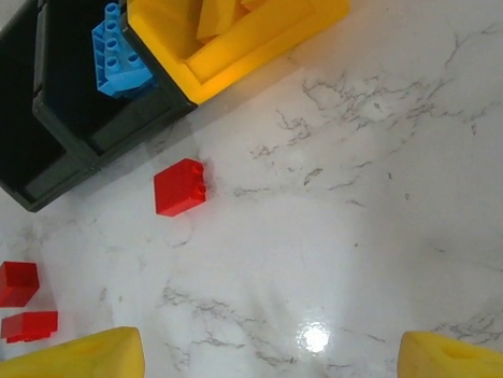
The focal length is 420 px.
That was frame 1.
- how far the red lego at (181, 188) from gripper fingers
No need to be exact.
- 22 centimeters
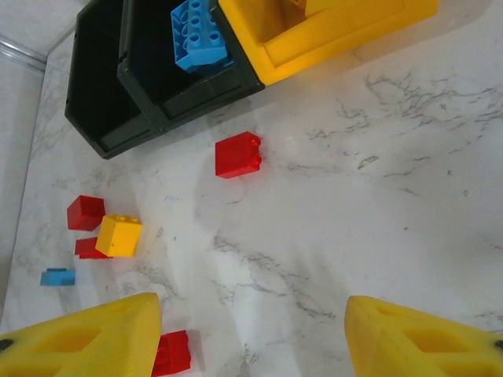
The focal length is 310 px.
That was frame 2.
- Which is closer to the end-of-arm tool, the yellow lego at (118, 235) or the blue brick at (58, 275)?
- The yellow lego
